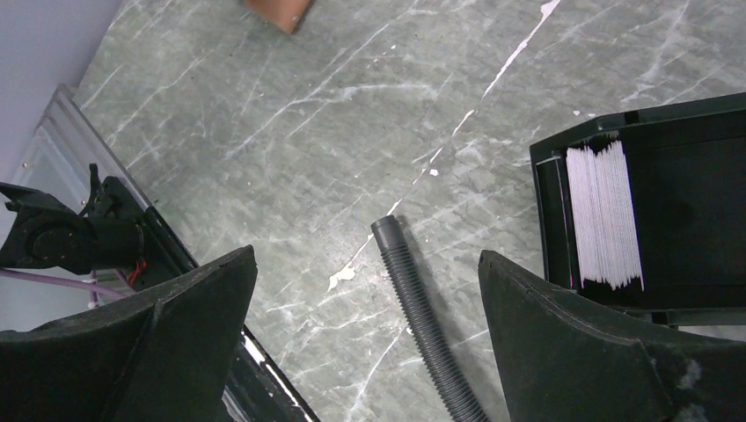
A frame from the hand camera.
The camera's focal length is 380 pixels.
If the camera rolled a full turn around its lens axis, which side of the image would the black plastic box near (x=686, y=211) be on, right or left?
right
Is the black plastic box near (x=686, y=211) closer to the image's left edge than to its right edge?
no
